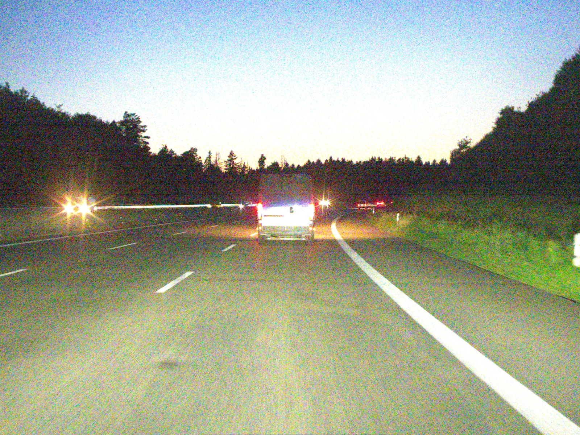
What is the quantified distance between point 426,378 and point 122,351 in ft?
11.4

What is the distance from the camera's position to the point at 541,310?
1858cm

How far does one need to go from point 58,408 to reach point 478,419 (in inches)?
122

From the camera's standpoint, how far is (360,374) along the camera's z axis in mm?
11359

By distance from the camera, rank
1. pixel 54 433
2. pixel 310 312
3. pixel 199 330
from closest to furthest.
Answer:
pixel 54 433 → pixel 199 330 → pixel 310 312

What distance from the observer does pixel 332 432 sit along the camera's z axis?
8399mm

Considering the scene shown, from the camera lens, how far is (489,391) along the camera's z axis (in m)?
10.4

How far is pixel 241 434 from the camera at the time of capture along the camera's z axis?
27.3 ft

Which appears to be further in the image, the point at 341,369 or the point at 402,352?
the point at 402,352

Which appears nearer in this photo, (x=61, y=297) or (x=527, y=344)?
(x=527, y=344)

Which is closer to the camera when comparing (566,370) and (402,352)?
(566,370)

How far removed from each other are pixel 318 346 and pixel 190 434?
535cm

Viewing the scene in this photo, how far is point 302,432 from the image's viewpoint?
27.8ft

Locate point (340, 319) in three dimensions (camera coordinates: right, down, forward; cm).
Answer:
(68, 137, 1674)

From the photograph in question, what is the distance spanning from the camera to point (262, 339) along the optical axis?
14189 millimetres

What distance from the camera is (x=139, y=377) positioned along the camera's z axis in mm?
10902

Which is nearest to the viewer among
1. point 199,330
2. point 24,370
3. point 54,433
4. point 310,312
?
point 54,433

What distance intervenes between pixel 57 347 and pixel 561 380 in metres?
5.27

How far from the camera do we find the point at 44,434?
8.30m

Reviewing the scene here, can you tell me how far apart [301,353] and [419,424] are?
409 cm

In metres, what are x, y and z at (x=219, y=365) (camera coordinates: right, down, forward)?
(-0.67, 1.42, 11.95)

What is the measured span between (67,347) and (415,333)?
14.2ft

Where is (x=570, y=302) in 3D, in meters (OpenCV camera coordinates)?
(4.59, 1.38, 20.35)
